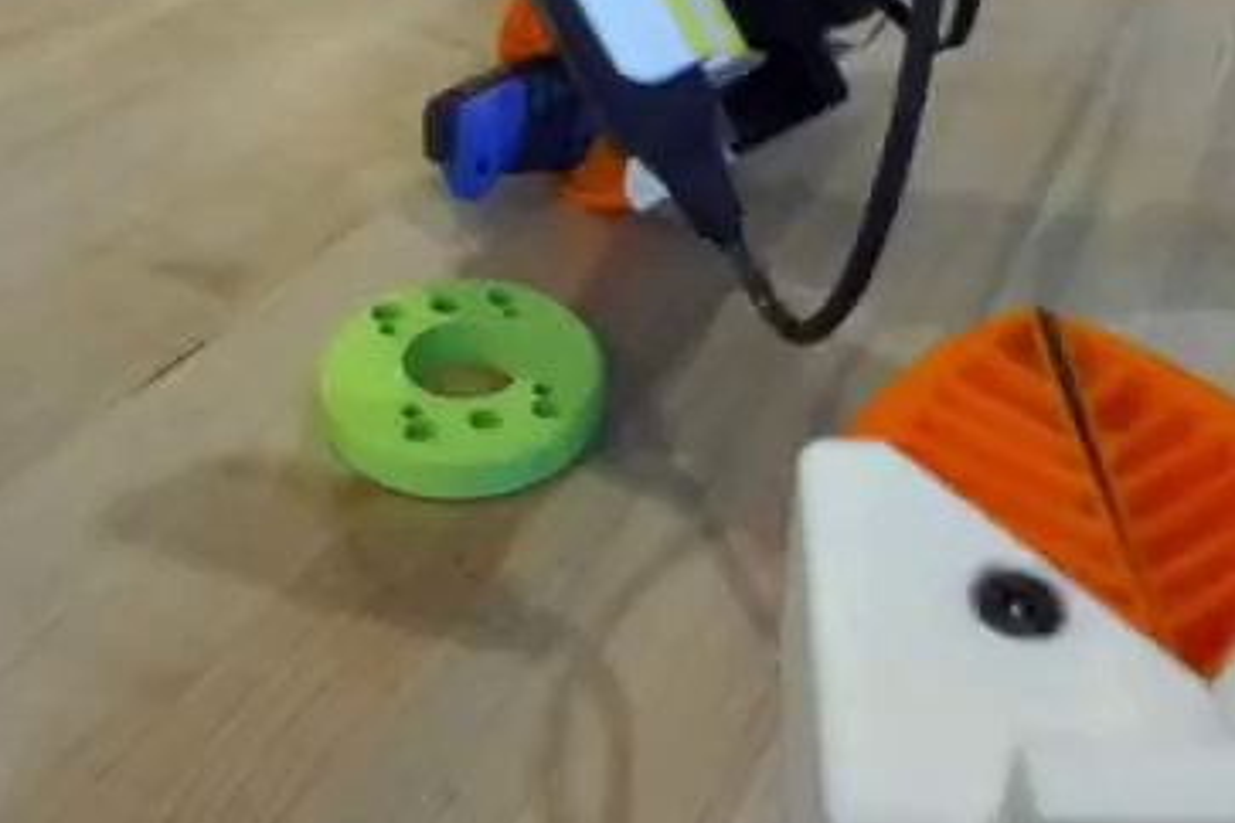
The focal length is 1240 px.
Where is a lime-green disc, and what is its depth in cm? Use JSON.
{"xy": [464, 365], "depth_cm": 41.5}
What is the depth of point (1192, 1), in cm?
76.2
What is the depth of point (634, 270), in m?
0.475
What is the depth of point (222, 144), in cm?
50.8
